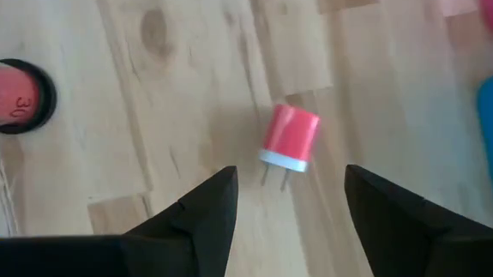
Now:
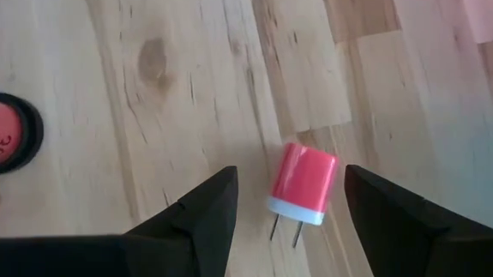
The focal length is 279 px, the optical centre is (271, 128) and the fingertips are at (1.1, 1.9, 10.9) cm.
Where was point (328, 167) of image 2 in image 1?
[311, 124]
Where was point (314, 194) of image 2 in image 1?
[299, 146]
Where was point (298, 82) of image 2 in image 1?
[286, 51]
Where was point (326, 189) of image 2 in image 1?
[309, 142]
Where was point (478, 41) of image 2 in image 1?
[445, 15]
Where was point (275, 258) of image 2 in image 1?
[266, 201]
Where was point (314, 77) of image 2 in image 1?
[300, 46]
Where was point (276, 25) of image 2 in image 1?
out of view
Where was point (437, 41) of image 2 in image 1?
[410, 14]
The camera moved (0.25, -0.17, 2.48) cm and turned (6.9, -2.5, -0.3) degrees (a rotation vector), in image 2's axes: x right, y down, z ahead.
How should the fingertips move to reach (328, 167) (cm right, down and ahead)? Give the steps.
Same point in image 1: (311, 124)
Lens distortion: small
Corrected for the turn = (311, 124) rotated by (-6.9, 2.5, 0.3) degrees = (324, 158)
Disparity in y = 158 - 167 = -9 px, too small to triangulate
Estimated depth ~ 14.6 cm
Right of the camera = (x - centre x) * depth / focal length = (328 - 271) * 14.6 / 279 = 3.0 cm
Down from the camera = (y - centre y) * depth / focal length = (167 - 128) * 14.6 / 279 = 2.0 cm
Offset = (right, down, depth) - fingertips = (3.0, 2.0, 14.6) - (1.1, 1.9, 10.9) = (1.9, 0.1, 3.7) cm
Between the fingers? no
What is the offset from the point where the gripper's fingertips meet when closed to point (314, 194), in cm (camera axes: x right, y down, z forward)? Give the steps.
Same point in image 1: (299, 146)
Lens distortion: small
Corrected for the turn = (299, 146) rotated by (-6.9, 2.5, 0.3) degrees = (312, 181)
Disparity in y = 181 - 194 = -13 px
Pixels from centre = 181 - 128 = 53 px
Depth = (focal length * move down - pixels from centre * move ahead) / disparity = (279 * (-0.17) - 53 * 2.48) / (-13) = (-47.43 - 131.44) / (-13) = -178.87 / (-13) = 13.8 cm
Right of the camera = (x - centre x) * depth / focal length = (314 - 271) * 13.8 / 279 = 2.1 cm
Down from the camera = (y - centre y) * depth / focal length = (194 - 128) * 13.8 / 279 = 3.3 cm
Offset = (right, down, depth) - fingertips = (2.1, 3.3, 13.8) - (1.1, 1.9, 10.9) = (1.0, 1.4, 2.9) cm
Between the fingers? no
